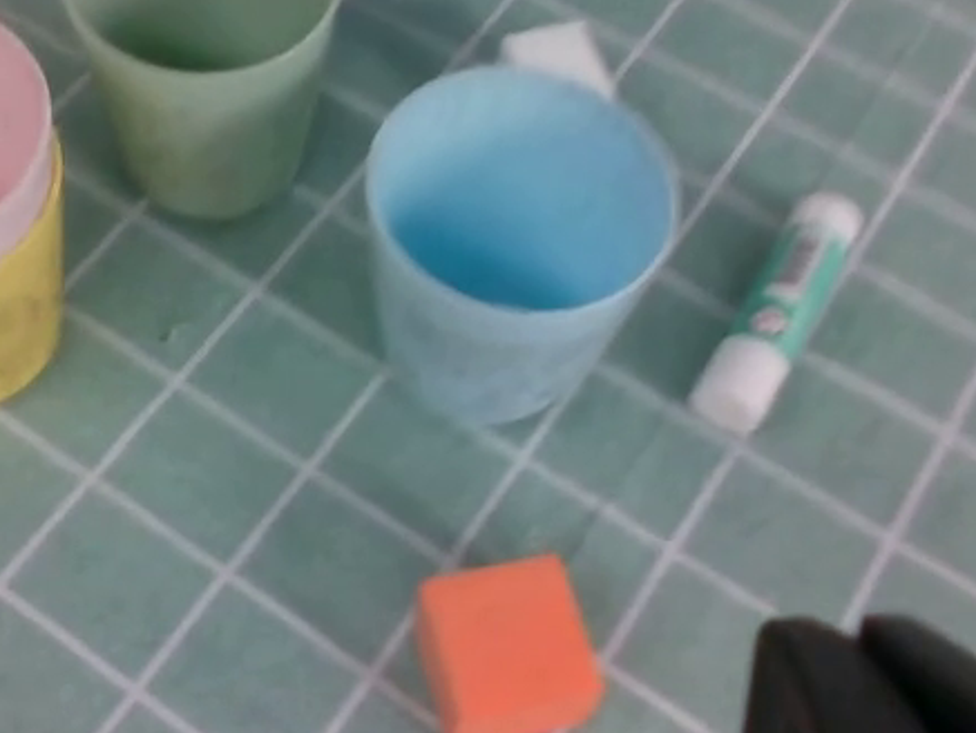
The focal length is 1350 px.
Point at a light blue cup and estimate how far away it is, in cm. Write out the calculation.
Position in the image: (521, 193)
Edges: (402, 378), (587, 91)
Span in the image = √((587 - 402)² + (378 - 91)²) = 341 px
Actual span ≈ 9.4 cm
Depth = focal length · actual span / span in the image = 1350 · 9.4 / 341 = 37.2 cm
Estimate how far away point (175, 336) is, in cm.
40.9
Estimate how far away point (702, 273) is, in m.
0.425
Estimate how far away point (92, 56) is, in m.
0.365
